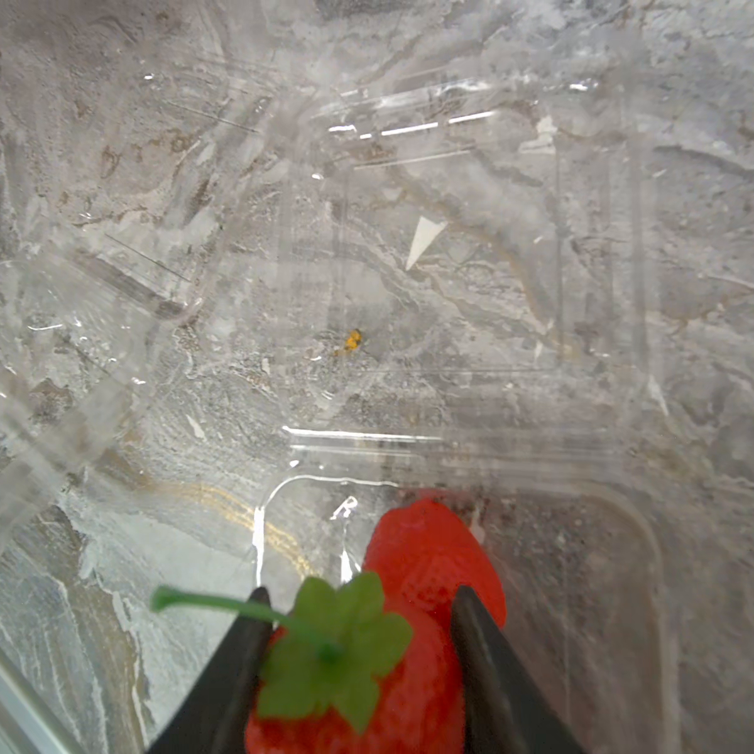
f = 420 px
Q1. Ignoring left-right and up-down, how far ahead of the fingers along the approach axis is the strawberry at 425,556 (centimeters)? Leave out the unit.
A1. 0.7

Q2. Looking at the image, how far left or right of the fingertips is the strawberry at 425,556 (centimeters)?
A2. 1.3 to the right

